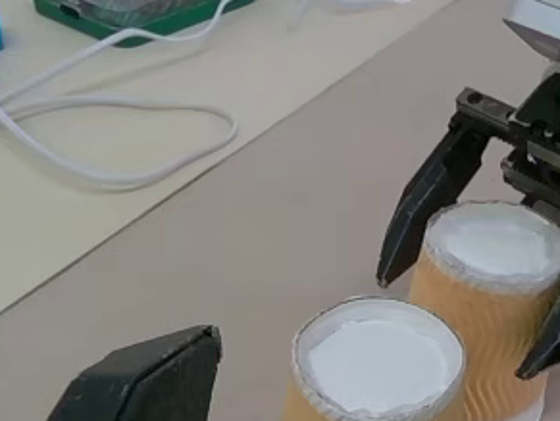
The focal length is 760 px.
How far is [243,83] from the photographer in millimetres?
569

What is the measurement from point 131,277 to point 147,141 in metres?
0.130

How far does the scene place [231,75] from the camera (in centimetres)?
58.0

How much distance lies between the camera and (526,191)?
327 mm

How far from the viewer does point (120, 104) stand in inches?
21.15

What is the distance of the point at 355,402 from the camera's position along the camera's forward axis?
0.217 meters

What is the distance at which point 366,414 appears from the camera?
8.40 inches

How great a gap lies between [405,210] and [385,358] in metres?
0.110

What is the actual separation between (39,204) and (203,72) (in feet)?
0.610

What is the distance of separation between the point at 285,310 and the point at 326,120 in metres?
0.193

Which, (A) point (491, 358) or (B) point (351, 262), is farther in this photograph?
(B) point (351, 262)

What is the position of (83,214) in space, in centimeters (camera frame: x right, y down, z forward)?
(-10.4, 0.3, 43.8)

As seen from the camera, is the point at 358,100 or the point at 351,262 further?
the point at 358,100

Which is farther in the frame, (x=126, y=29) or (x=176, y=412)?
(x=126, y=29)

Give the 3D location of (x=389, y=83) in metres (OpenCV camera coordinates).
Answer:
(0.082, -0.094, 0.577)

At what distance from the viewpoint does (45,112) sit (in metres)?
0.527

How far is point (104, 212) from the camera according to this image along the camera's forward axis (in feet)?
1.442

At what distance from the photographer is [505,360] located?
0.880ft

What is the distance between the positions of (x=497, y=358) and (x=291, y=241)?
0.557 feet

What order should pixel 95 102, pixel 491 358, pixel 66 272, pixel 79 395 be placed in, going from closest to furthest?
1. pixel 79 395
2. pixel 491 358
3. pixel 66 272
4. pixel 95 102

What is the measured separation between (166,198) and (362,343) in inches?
9.41

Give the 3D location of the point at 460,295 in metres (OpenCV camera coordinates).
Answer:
(0.065, 0.030, 0.267)

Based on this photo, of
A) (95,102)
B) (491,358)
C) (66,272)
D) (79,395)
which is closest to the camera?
(79,395)
